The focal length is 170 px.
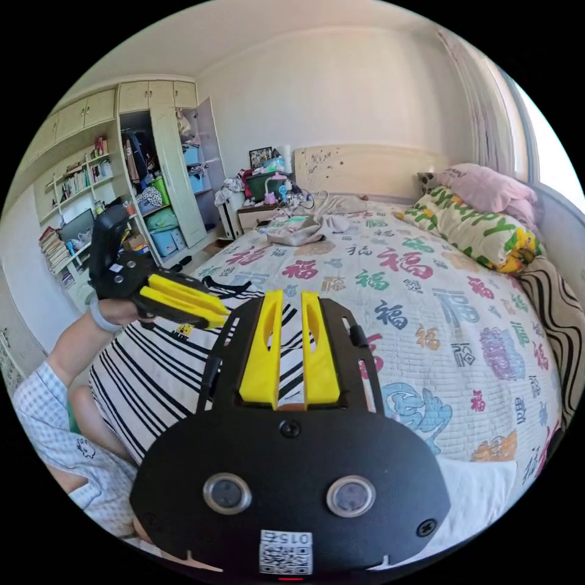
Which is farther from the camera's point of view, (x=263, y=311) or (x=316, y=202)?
(x=316, y=202)

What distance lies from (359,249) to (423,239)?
37.6cm

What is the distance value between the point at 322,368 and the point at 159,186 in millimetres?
2360

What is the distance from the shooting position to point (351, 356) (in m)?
0.072

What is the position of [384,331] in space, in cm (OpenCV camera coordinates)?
(19.6, 7.6, 32.2)

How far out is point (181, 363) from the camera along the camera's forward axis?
12.97 inches

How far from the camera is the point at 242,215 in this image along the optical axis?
1602 mm

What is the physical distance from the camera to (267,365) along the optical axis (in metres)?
0.069

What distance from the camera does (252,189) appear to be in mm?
1565

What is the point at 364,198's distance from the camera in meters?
1.353

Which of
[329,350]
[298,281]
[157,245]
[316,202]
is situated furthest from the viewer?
[157,245]

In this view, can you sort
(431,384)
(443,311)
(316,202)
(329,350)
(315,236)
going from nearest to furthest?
(329,350), (431,384), (443,311), (315,236), (316,202)

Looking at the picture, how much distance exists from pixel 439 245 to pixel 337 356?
0.874m

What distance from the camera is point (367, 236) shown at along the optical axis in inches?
27.92

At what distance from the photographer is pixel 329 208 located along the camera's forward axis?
1.128m

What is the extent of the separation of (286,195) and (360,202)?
0.692m

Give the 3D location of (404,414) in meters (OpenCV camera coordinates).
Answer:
(0.178, 0.186, 0.193)

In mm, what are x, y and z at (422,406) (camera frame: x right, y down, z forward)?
(216, 181, 195)

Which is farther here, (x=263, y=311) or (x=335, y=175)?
(x=335, y=175)

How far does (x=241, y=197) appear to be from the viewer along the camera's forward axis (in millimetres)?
1638

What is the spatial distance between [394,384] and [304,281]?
0.355 m

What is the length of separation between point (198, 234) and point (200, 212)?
434 mm

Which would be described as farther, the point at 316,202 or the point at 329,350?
the point at 316,202
